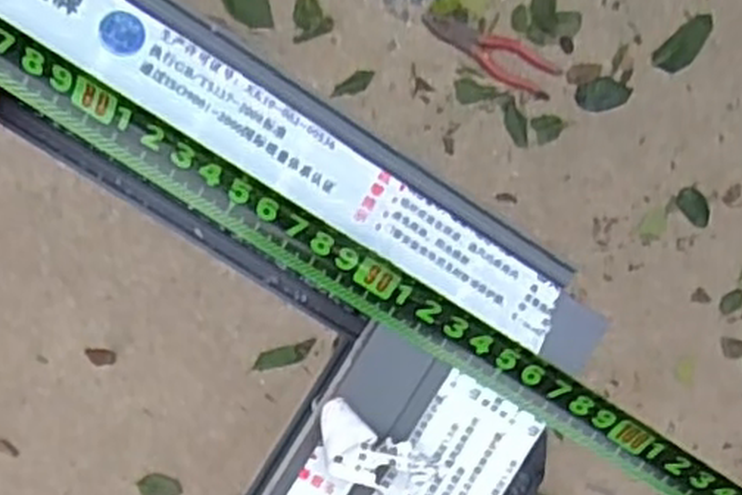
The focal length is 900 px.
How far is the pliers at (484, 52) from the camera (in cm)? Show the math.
Edges: (423, 23), (547, 91)
True size across the view ≈ 19.0 cm
Apparent size = √((547 - 423)² + (91 - 23)²) = 141 px
Depth = focal length × true size / apparent size = 900 × 19.0 / 141 = 121.3 cm
